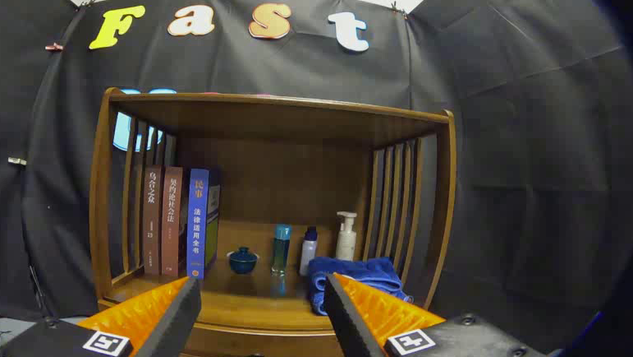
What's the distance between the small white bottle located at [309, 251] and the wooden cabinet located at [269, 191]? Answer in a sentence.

The estimated distance from the wooden cabinet located at [269, 191] to the small white bottle located at [309, 251] is 19.9 cm.

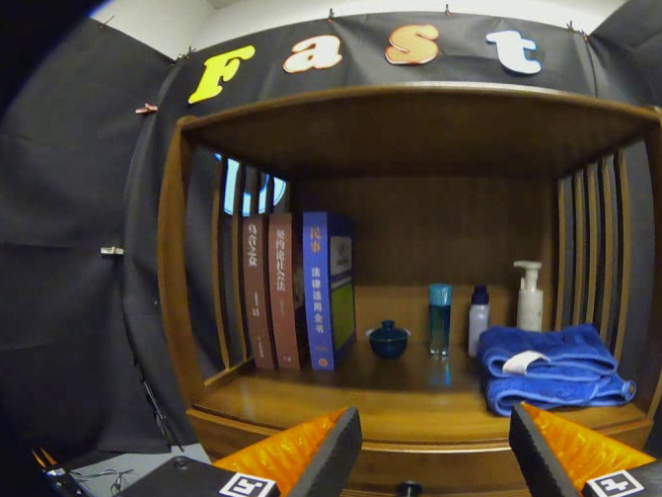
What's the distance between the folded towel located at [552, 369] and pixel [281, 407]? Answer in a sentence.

The estimated distance from pixel [281, 407] to the folded towel located at [552, 369] is 31.9 cm.

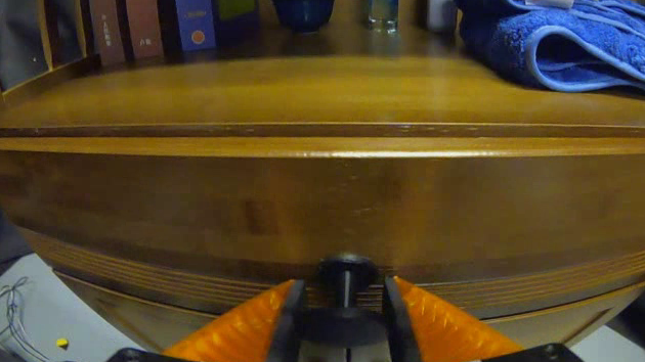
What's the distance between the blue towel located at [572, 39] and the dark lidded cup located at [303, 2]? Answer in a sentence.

The estimated distance from the dark lidded cup located at [303, 2] to the blue towel located at [572, 39] is 28.0 cm.

